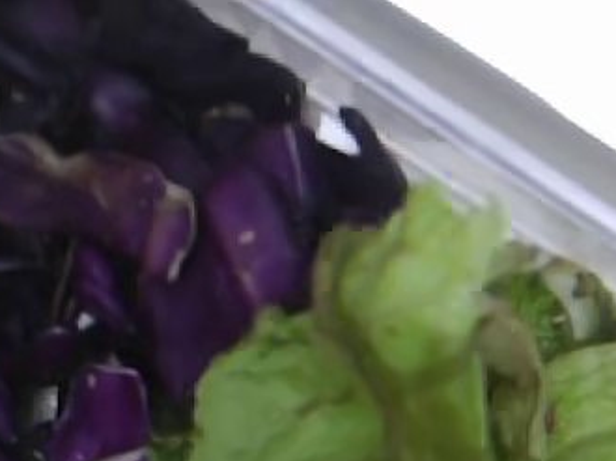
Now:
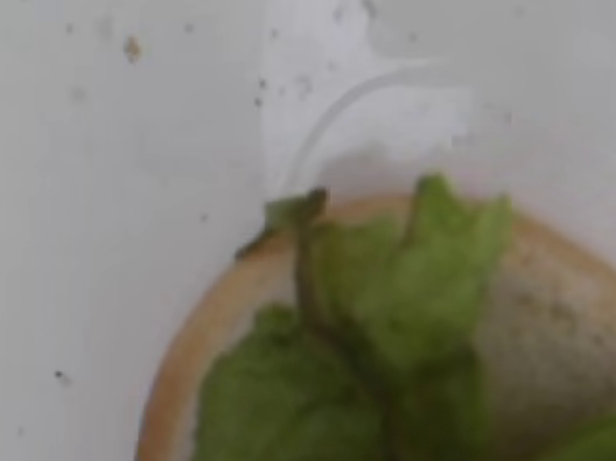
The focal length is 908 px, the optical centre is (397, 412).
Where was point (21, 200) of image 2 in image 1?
out of view
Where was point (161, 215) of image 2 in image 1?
out of view
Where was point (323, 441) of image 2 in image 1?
moved
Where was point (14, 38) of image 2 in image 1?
out of view
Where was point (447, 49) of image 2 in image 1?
out of view
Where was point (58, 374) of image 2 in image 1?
out of view
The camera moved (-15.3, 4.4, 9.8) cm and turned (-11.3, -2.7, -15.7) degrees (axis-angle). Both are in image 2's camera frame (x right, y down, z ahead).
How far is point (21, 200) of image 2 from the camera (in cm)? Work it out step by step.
Match in image 1: out of view, so can't triangulate
Estimated depth ≈ 14.0 cm
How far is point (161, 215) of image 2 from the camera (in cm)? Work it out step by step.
Match in image 1: out of view, so can't triangulate
Estimated depth ≈ 13.8 cm
